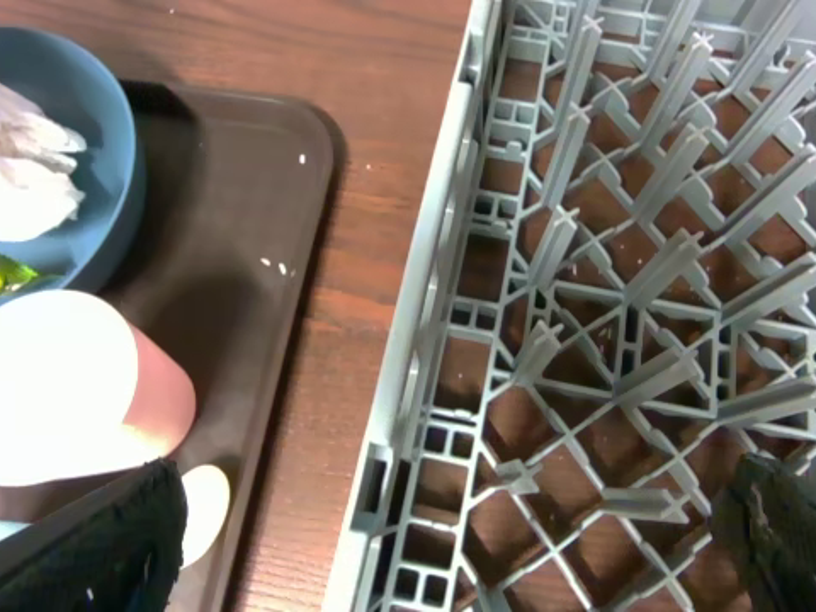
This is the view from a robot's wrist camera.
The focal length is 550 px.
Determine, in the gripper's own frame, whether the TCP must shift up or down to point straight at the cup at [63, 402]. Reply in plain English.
To aim directly at the cup at [63, 402], the end effector must shift, in its own frame, down.
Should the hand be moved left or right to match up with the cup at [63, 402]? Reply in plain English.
Left, no doubt.
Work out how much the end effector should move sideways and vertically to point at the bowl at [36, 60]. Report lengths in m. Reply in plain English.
0.244 metres left and 0.068 metres up in the gripper's own frame.
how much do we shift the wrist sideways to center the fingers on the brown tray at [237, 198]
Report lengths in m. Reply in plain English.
Around 0.129 metres left.
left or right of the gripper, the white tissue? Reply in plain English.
Left, that's it.
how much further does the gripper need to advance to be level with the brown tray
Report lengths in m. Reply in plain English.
The brown tray: 0.260 metres.
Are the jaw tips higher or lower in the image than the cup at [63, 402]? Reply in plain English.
In the image, the jaw tips appear lower than the cup at [63, 402].
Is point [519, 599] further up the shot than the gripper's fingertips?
No.
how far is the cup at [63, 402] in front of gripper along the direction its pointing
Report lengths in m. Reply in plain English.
Approx. 0.102 metres.
